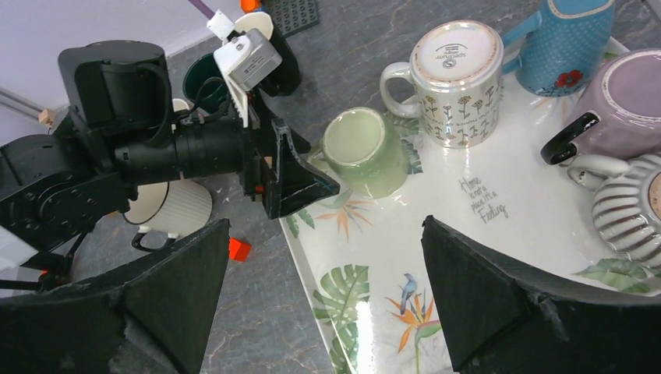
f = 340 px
<question>Please work out how wide the green mug at (361,147) is. Measure in millimetres. Return JSON.</question>
<answer>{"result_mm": 80}</answer>
<question>What's the distance from my viewpoint to the green mug at (361,147)? Measure in millimetres. Return JSON.</question>
<answer>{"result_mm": 359}</answer>
<question>I'd like the real length of the green mug at (361,147), please. Measure in millimetres. Return JSON.</question>
<answer>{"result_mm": 113}</answer>
